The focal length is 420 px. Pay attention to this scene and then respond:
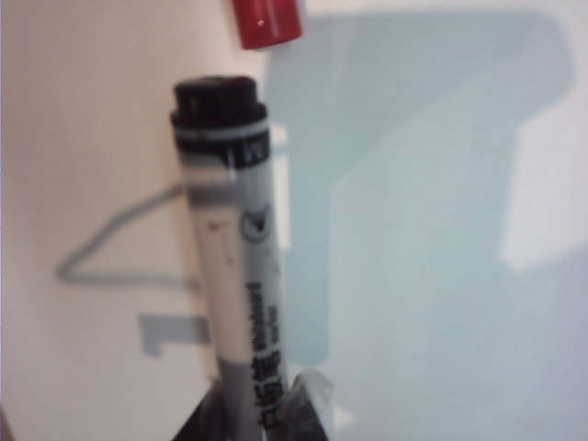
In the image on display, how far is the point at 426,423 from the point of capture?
16.0 centimetres

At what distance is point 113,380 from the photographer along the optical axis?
173mm

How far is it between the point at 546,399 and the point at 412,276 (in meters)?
0.068

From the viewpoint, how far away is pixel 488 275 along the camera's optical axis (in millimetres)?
134

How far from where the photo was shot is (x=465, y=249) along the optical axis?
13.2 centimetres

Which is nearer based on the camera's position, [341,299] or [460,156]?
[460,156]

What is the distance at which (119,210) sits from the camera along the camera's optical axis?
5.63 inches

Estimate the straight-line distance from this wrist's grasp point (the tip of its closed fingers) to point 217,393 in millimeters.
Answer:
15

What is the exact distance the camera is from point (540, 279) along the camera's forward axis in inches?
5.21

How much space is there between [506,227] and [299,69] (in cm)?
7.8

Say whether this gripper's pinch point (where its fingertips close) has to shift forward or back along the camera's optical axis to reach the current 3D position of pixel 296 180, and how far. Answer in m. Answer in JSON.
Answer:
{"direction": "forward", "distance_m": 0.035}

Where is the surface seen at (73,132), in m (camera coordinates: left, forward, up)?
(0.072, 0.134, 0.028)

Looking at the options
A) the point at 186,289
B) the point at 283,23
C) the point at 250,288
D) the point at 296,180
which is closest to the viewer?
the point at 250,288

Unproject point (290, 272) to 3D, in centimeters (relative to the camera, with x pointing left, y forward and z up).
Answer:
(0.3, 14.3, -1.8)

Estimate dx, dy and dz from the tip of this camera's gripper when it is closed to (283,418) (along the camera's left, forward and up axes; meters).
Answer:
(-0.006, -0.015, -0.001)

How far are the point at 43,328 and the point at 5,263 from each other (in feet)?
0.098

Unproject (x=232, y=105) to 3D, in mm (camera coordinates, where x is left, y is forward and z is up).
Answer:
(10, 62, 17)

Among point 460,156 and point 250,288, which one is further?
point 460,156

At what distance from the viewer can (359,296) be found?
14.3cm

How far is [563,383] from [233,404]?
0.124 metres

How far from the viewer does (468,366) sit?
148mm

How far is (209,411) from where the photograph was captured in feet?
0.268

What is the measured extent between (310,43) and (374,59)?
0.018 metres

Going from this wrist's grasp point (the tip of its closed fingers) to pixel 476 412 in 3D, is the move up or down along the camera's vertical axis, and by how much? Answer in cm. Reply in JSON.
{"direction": "down", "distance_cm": 3.4}

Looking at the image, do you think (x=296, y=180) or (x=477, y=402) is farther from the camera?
(x=477, y=402)

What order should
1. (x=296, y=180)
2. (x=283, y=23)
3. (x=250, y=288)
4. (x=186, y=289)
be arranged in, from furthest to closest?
1. (x=186, y=289)
2. (x=296, y=180)
3. (x=283, y=23)
4. (x=250, y=288)
